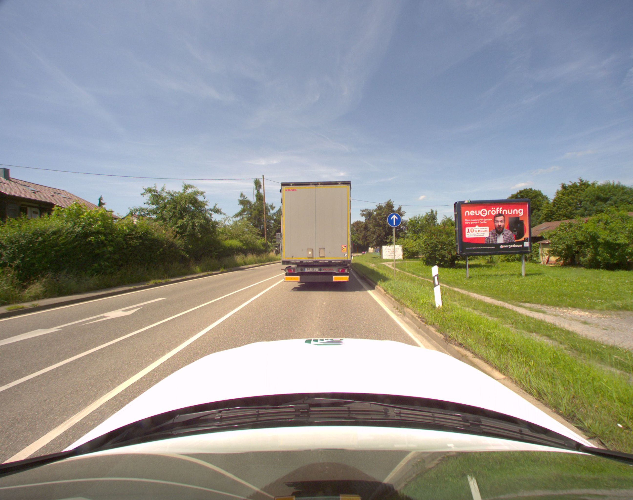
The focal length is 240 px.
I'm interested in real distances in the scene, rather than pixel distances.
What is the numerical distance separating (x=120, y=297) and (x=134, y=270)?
409 centimetres

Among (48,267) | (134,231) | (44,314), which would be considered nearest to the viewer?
(44,314)

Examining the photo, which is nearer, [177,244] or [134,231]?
[134,231]

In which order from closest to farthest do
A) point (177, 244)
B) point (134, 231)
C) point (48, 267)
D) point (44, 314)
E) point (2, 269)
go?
1. point (44, 314)
2. point (2, 269)
3. point (48, 267)
4. point (134, 231)
5. point (177, 244)

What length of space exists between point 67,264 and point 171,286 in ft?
11.4

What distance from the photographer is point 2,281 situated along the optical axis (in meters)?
6.76

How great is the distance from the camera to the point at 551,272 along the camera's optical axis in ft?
44.7

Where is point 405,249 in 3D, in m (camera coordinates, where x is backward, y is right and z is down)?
(-29.93, 10.63, 0.17)

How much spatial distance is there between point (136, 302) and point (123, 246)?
17.1 feet

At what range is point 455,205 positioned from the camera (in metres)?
12.6

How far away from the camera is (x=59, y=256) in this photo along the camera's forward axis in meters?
8.41

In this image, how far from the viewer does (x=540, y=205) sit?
44.6 meters

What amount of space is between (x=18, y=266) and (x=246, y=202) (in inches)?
1322

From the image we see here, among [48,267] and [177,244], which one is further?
[177,244]

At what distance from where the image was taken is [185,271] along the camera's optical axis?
14.5 metres

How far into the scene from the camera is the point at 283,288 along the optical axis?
9.35 m

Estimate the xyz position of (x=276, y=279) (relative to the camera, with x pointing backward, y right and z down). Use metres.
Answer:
(-12.54, -2.34, 1.61)

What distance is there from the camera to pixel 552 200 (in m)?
40.1

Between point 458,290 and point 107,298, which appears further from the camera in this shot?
point 458,290

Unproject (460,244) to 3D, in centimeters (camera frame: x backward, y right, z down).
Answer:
(-1217, 717, -23)

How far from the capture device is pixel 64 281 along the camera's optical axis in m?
8.20

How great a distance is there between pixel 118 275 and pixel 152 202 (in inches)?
296

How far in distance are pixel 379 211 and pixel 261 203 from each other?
19586 mm
